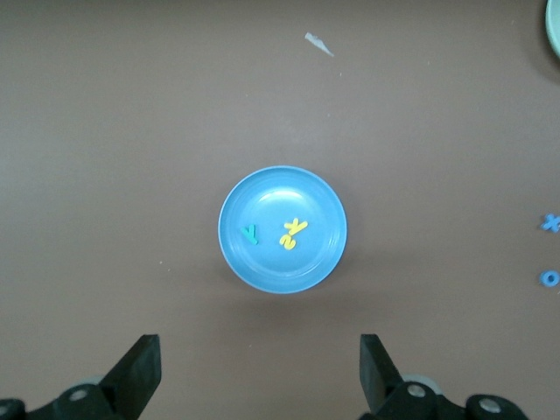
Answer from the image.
<question>Teleop here, how wide is the blue plate at pixel x=283, y=218 so I can set the jaws?</question>
<answer>approximately 7.8 inches</answer>
<question>Guess how far the blue plate at pixel x=283, y=218 is from the lens.</question>
<answer>approximately 21.2 inches</answer>
